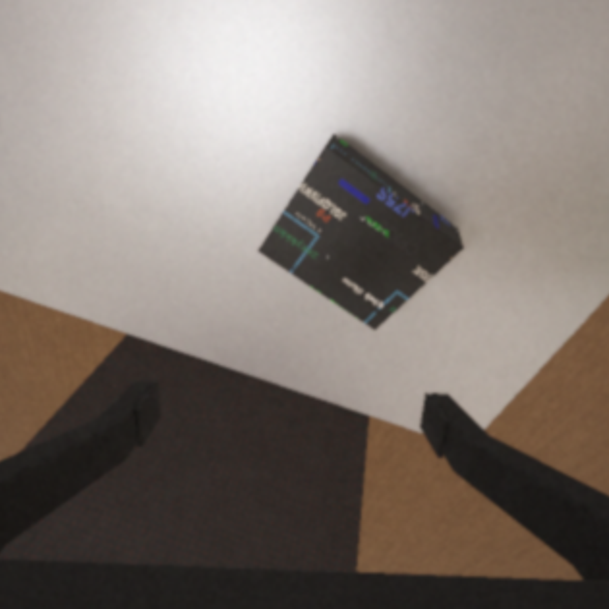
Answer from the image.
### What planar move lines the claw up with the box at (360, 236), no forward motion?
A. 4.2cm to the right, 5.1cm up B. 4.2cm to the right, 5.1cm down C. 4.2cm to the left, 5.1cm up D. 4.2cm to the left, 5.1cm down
A. 4.2cm to the right, 5.1cm up

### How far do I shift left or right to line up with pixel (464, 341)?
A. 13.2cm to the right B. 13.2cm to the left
A. 13.2cm to the right

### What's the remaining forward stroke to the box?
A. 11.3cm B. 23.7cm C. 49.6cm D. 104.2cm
A. 11.3cm

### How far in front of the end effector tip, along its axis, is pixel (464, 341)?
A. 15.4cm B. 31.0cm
A. 15.4cm

